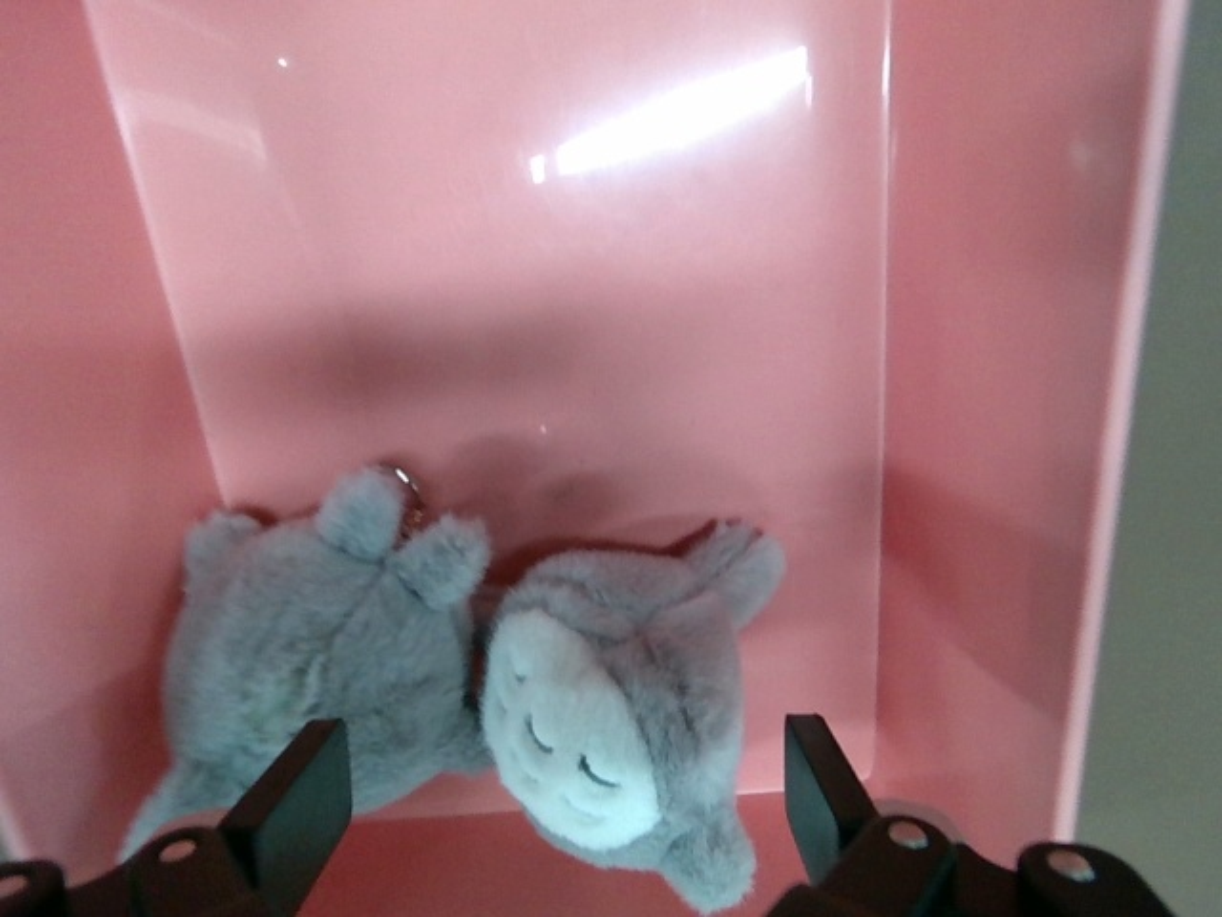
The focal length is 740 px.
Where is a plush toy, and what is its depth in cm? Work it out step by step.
Pixel: (613, 686)
Edge pixels: (609, 866), (640, 554)
Span in pixels = √((640 - 609)² + (866 - 554)²) = 314 px
Actual span ≈ 8.7 cm
Distance from the camera = focal length × actual span / span in pixels = 740 × 8.7 / 314 = 20.5 cm
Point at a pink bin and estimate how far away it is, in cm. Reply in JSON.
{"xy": [791, 266], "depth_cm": 22.0}
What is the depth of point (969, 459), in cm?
18.0
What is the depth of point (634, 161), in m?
0.211
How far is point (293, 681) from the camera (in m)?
0.196
